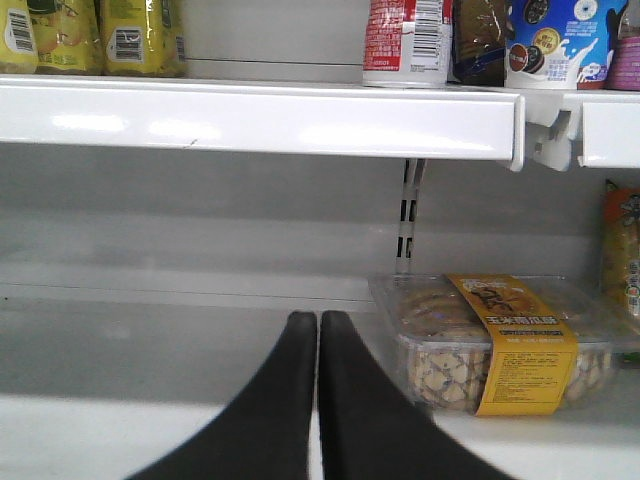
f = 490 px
The left/right gap between the gripper fingers and the biscuit box @ (486,341) measures 14 centimeters to the right.
The remaining forward travel before the fingers are even with the biscuit box @ (486,341) is 24 centimeters.
